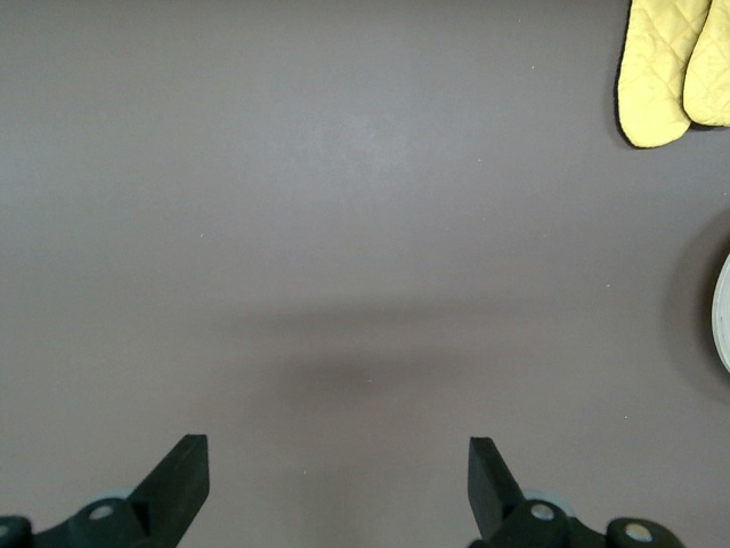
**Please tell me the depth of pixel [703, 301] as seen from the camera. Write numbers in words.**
twenty-three inches

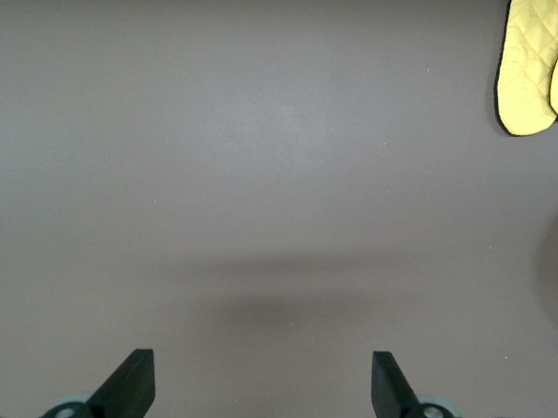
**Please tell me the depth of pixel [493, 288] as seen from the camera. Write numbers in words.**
twenty-three inches

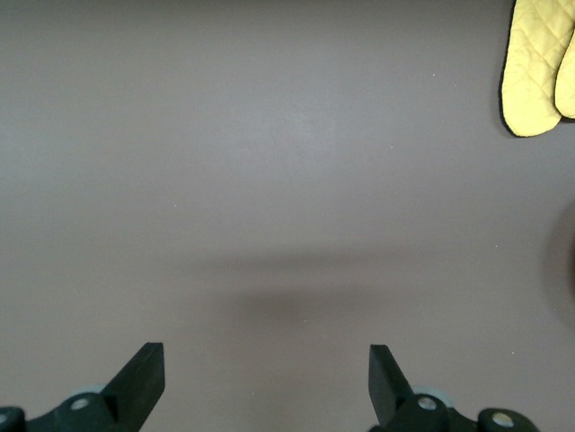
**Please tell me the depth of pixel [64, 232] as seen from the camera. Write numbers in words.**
twenty-four inches

